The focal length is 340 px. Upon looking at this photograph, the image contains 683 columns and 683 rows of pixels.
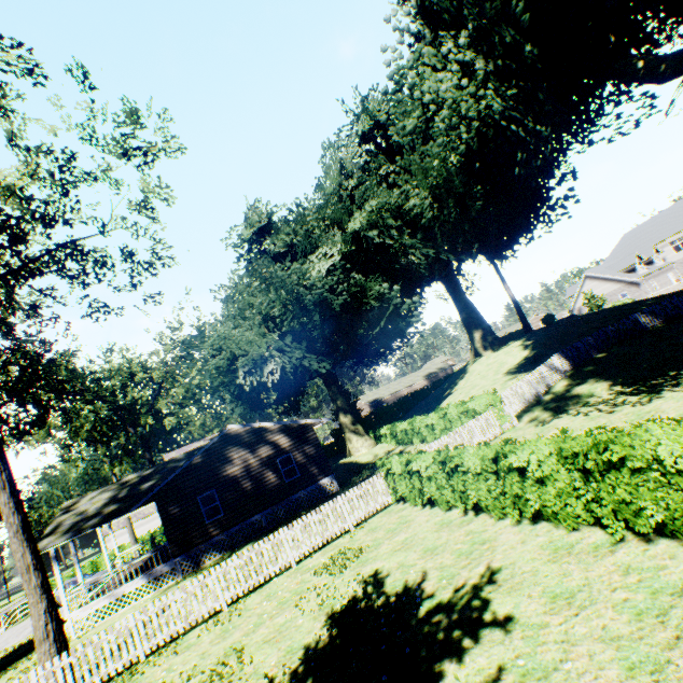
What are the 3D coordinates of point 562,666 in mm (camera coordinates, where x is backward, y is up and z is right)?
(-4470, -4216, 2867)

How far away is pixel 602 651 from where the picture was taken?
4.43 m

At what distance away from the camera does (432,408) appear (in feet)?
117

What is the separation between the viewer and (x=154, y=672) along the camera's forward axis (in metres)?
9.44

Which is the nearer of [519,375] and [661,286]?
[519,375]

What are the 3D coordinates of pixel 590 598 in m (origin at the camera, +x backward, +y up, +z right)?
(-5.31, -3.96, 3.83)

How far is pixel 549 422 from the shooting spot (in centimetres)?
1569

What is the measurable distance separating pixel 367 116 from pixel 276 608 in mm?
36781

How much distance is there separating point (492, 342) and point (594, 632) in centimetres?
3464

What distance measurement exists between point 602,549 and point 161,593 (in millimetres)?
20317

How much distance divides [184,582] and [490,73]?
2724 cm

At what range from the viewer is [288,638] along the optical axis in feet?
26.5

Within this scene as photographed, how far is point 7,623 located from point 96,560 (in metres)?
7.49

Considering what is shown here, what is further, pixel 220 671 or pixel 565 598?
pixel 220 671

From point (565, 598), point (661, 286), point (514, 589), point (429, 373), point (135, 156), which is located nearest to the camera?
point (565, 598)

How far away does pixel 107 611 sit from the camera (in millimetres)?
19186

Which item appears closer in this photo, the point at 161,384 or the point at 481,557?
the point at 481,557

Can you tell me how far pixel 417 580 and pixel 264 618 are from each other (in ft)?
15.7

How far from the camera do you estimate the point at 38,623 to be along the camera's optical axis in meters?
11.0

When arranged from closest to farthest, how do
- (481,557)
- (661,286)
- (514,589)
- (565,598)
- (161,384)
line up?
(565,598) → (514,589) → (481,557) → (161,384) → (661,286)

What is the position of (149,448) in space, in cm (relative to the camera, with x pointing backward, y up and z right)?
(-3771, -1178, -2115)

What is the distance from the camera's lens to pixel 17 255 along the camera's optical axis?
12.5 m

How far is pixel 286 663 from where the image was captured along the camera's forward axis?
7.12 metres
